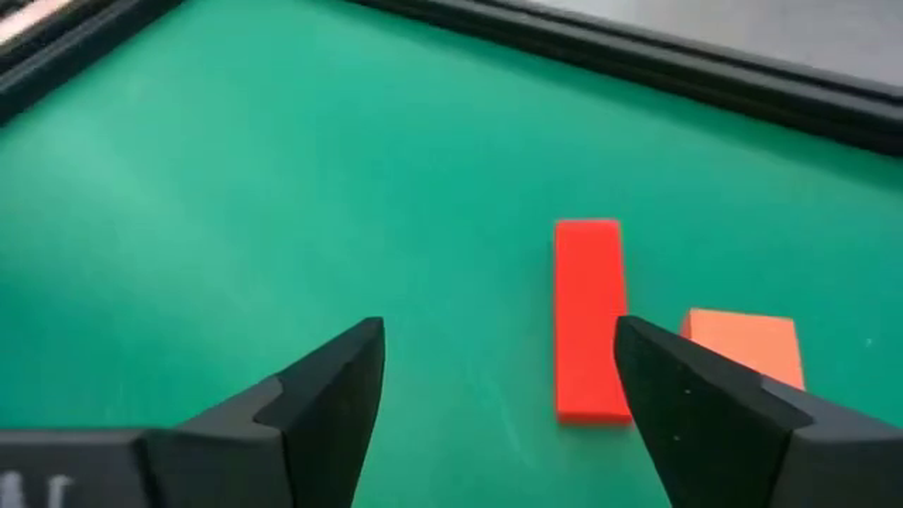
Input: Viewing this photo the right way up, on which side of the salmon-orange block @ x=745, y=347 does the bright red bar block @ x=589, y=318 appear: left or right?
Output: left
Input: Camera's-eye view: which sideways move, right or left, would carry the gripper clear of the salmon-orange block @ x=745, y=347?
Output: left
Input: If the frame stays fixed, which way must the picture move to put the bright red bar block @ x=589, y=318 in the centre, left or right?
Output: left
